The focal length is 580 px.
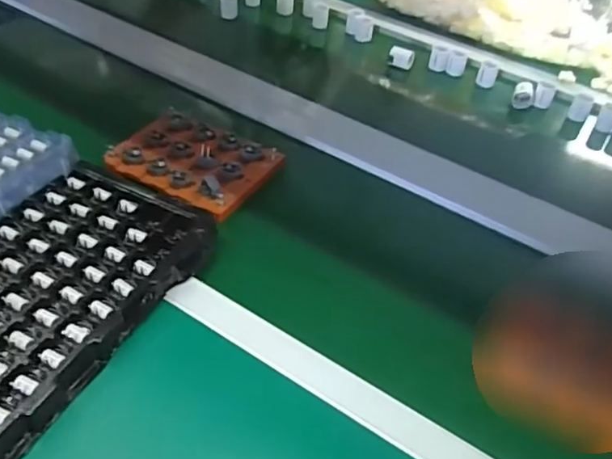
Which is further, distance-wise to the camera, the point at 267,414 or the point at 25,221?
the point at 25,221

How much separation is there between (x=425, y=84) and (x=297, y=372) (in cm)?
65.5

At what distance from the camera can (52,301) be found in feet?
1.830

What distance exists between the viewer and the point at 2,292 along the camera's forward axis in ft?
1.831

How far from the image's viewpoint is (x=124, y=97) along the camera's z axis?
1621 millimetres

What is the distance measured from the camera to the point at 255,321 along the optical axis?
583 millimetres

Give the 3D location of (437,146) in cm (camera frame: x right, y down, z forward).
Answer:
(41.1, -25.3, 184.8)

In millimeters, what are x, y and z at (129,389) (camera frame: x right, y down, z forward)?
(-161, 146, 521)

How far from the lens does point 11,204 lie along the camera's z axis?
64.3 cm

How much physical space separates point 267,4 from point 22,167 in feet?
2.183

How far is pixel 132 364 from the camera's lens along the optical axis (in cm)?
53.4

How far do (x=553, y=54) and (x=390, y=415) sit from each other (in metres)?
0.771

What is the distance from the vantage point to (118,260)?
0.599m

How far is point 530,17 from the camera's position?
110.6 cm

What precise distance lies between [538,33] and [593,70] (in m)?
0.140

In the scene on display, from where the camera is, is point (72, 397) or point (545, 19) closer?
point (72, 397)

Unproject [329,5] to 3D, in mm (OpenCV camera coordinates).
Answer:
(42, -398, 1085)

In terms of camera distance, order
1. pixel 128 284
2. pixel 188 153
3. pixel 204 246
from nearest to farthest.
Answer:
pixel 128 284, pixel 204 246, pixel 188 153

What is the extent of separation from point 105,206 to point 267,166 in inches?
8.46

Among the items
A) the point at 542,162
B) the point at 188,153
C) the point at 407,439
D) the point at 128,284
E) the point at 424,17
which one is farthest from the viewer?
the point at 542,162

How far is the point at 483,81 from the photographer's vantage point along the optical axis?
98.4 centimetres

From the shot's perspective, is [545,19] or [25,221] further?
[545,19]

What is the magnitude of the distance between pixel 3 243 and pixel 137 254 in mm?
138
